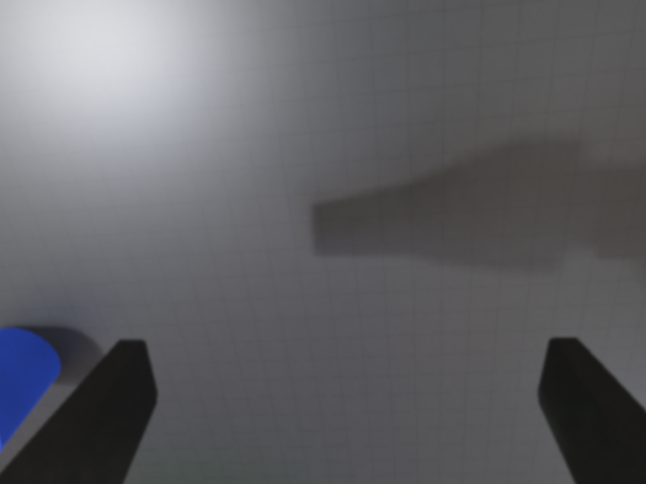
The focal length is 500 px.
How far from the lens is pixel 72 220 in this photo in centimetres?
15.8

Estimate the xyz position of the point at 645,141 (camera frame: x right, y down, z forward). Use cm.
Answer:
(8.7, -2.7, 13.4)

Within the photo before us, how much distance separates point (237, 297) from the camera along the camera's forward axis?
0.550ft

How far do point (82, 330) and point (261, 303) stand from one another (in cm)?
6.7

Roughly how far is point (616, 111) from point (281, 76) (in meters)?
0.088

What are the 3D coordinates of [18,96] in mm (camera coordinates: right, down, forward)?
(-85, -40, 141)

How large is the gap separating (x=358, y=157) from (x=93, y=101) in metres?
0.075

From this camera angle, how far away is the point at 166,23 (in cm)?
12.9

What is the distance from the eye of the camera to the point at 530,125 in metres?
0.135

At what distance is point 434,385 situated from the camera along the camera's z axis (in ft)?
0.591

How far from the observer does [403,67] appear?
0.427 ft

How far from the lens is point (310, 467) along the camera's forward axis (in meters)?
0.206

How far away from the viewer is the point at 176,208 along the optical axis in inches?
6.05

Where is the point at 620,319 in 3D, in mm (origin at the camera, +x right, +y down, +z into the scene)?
(97, 25, 161)

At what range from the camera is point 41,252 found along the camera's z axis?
6.49 inches
